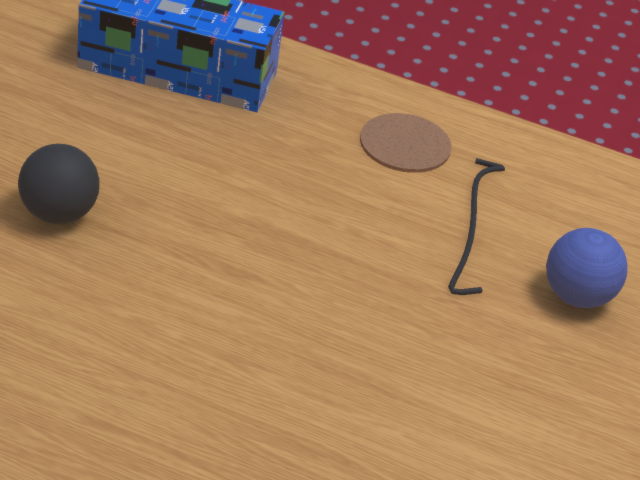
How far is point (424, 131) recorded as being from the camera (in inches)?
55.95

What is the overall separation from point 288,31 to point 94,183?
160.2 cm

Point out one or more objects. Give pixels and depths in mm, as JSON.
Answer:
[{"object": "ball", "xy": [58, 183], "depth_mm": 1218}]

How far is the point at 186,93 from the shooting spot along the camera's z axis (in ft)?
4.667

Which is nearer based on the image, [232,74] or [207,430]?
[207,430]

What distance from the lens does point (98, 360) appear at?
1150 millimetres

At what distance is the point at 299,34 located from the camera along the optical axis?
279.6cm

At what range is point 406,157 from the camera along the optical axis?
54.60 inches

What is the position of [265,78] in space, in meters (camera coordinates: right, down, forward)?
(-0.051, -0.151, 1.413)

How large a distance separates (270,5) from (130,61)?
1473 mm

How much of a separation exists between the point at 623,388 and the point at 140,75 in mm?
541

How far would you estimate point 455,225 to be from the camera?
132.7 centimetres

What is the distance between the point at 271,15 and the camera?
141.5 centimetres

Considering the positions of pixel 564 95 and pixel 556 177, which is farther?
pixel 564 95

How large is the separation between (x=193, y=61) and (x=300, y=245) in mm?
229

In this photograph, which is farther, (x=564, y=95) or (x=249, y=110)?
(x=564, y=95)

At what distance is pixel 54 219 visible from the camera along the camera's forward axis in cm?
123.6

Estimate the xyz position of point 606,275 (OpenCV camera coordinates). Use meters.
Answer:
(0.232, 0.029, 1.222)
